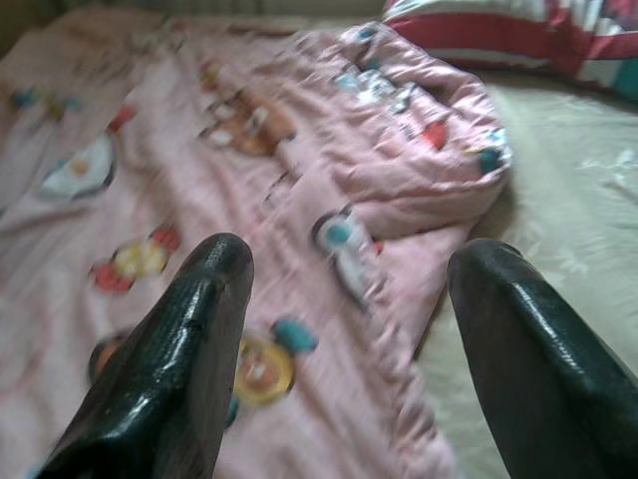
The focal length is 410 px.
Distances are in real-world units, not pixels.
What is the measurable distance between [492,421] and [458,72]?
75.4cm

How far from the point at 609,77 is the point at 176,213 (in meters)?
0.83

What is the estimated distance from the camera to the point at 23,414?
32.5 centimetres

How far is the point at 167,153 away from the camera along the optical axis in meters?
0.56

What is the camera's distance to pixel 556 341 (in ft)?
0.20

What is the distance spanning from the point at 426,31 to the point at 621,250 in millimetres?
574

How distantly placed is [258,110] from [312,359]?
45.4cm

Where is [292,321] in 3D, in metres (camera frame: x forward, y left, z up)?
(0.367, 0.027, -0.072)

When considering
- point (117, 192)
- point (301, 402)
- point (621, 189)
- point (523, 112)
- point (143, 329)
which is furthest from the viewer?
point (523, 112)

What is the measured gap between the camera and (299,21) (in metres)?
1.04

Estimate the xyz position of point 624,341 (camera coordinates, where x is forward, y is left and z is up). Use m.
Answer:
(0.410, -0.313, -0.102)

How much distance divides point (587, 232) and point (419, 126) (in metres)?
0.30

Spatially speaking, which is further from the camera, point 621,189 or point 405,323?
point 621,189

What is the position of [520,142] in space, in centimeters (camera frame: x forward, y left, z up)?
(66.7, -33.5, 17.0)

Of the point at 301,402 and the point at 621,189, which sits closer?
the point at 301,402

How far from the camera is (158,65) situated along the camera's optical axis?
2.433 feet

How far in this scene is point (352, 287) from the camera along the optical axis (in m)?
0.38

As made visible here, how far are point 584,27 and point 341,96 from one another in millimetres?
489

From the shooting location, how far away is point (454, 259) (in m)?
0.10

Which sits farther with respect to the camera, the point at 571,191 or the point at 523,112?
the point at 523,112

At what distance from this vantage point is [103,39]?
84.7 centimetres

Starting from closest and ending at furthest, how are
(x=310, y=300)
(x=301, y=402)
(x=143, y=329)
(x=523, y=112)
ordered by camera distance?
(x=143, y=329)
(x=301, y=402)
(x=310, y=300)
(x=523, y=112)

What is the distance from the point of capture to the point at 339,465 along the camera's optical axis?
0.29m
